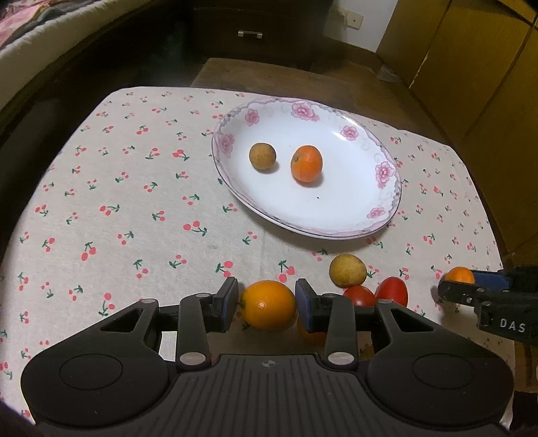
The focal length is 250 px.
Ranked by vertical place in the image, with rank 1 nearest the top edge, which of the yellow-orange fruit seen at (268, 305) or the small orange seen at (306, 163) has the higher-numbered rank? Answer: the yellow-orange fruit
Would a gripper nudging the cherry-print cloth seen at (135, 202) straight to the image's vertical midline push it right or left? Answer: right
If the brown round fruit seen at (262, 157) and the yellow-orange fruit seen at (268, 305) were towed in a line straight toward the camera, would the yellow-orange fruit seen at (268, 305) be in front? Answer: yes
